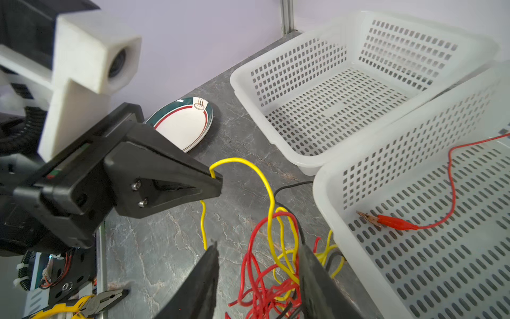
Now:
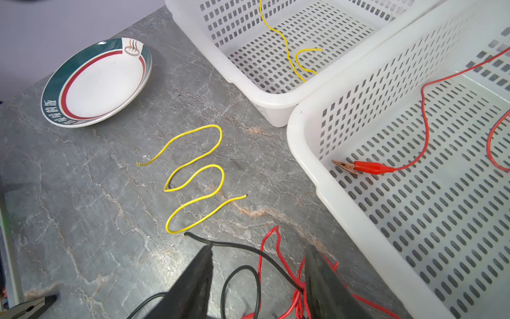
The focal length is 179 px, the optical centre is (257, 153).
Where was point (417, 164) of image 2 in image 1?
[444, 225]
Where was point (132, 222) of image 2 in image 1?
[186, 241]
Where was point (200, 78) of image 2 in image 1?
[247, 129]
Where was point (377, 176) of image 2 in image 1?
[401, 232]
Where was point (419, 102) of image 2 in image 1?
[447, 164]
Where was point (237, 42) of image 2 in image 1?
[278, 102]
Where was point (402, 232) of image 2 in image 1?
[426, 292]
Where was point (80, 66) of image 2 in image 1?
[164, 115]
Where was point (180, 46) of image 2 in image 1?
[233, 103]
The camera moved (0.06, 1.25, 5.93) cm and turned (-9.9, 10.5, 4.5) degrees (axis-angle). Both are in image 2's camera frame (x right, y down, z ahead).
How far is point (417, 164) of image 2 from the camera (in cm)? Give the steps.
Match in image 1: (444, 225)
Lens distortion: small
With the camera's turn undone = (444, 225) rotated by (9.9, -10.5, -4.5) degrees = (383, 173)
Disparity in x = 383 - 417 = -34 px
Pixels from centre = 383 - 257 = 126 px
Depth = (focal length · move right - pixels from centre · move ahead) / disparity = (179 · 0.06 - 126 · 5.93) / (-34) = (10.74 - 747.18) / (-34) = -736.44 / (-34) = 21.7 cm
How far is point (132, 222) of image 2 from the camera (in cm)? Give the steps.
Match in image 1: (186, 241)
Lens distortion: small
With the camera's turn undone = (186, 241) rotated by (9.9, -10.5, -4.5) degrees = (158, 218)
Disparity in x = 158 - 132 = 26 px
Pixels from centre = 158 - 257 = -99 px
Depth = (focal length · move right - pixels from centre · move ahead) / disparity = (179 · 0.06 - (-99) · 5.93) / 26 = (10.74 - (-587.07)) / 26 = 597.81 / 26 = 23.0 cm
